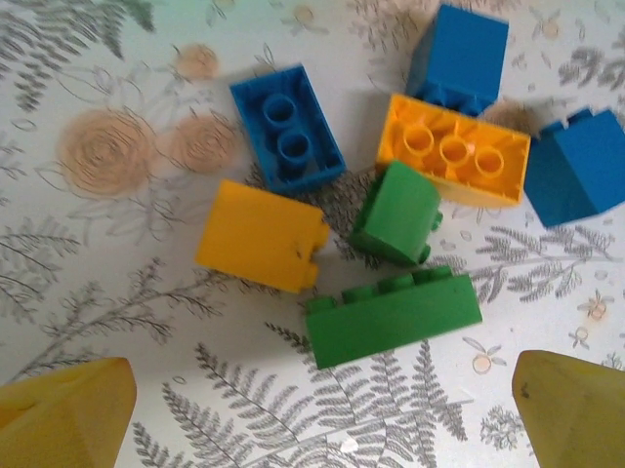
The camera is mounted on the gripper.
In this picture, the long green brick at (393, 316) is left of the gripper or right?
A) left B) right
B)
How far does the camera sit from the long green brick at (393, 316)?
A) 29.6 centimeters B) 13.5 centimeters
B)
